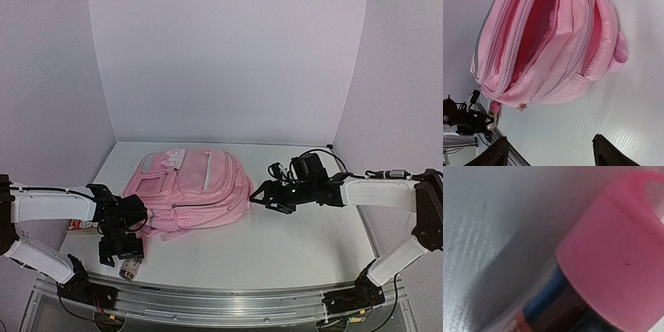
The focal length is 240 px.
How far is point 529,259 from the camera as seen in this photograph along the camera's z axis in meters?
0.103

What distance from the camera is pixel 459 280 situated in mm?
106

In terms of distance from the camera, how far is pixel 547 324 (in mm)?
73

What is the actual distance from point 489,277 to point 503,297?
1.3 cm

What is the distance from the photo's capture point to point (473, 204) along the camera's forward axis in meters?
0.089

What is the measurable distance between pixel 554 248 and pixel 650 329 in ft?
0.279

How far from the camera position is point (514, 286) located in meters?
0.110

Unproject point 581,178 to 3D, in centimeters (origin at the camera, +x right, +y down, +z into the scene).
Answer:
(1.1, -2.6, 8.8)

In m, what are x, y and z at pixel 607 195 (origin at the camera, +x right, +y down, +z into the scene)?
(0.020, -0.019, 0.086)

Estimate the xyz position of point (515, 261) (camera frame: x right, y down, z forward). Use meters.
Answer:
(-0.016, 0.005, 0.103)

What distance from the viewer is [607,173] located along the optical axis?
87 mm

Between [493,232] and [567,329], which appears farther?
[493,232]

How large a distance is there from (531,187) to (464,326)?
85 millimetres

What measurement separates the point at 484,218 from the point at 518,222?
13 mm

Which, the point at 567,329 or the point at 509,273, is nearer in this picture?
the point at 567,329

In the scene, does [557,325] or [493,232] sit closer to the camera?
[557,325]

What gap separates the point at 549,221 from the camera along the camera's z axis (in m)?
0.095

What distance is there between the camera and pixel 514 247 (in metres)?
0.100

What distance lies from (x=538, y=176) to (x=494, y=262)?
0.137ft

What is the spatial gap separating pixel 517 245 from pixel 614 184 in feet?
0.150

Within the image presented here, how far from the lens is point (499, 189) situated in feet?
0.285
